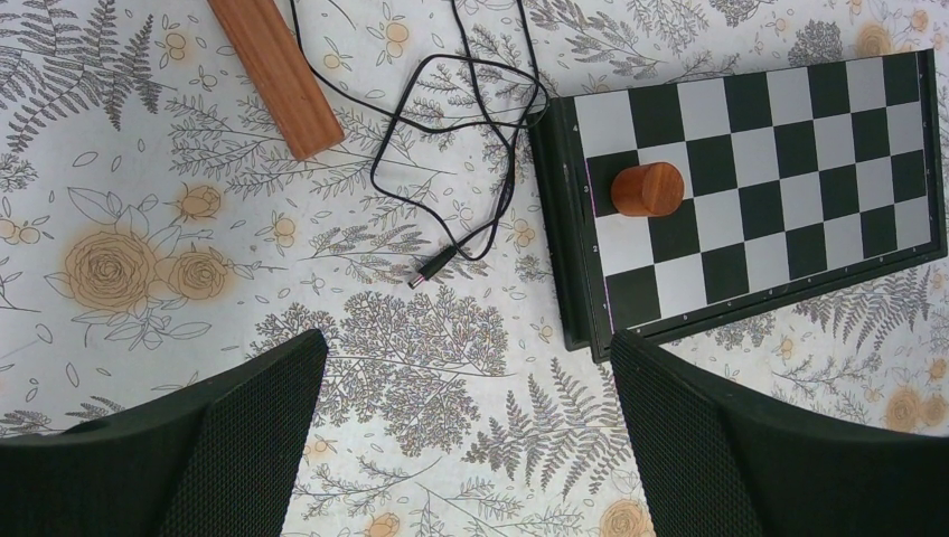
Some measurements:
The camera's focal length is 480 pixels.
### Poking the wooden cylinder at (647, 190) so it moves away from the image's vertical centre line: right or left side?
left

### Which side of the wooden cylinder at (647, 190) is the inner side, facing the wooden block at (315, 116), in the image, right or left?
left

